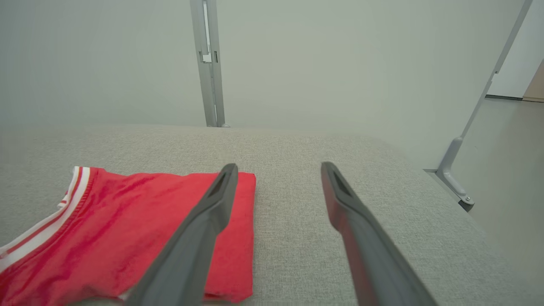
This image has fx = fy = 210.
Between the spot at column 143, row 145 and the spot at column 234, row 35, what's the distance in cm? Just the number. 43.2
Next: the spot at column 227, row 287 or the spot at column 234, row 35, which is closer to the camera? spot at column 227, row 287
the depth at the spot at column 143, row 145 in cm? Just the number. 38.4
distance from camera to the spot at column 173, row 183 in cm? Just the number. 24.5
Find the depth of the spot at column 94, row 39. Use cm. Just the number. 60.2
